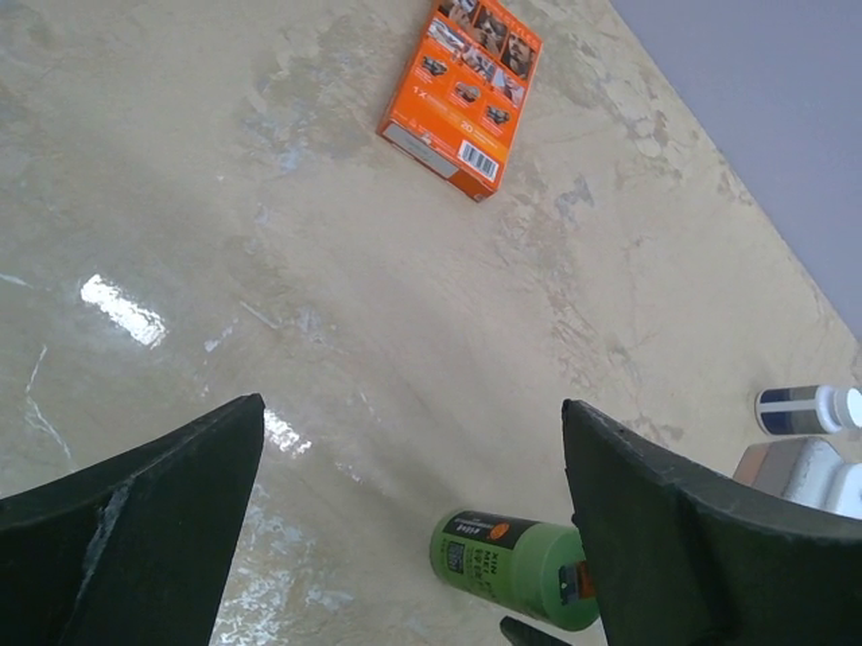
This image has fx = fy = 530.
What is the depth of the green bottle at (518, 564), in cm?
27.7
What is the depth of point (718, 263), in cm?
59.5
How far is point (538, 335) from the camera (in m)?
0.427
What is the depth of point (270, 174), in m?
0.333
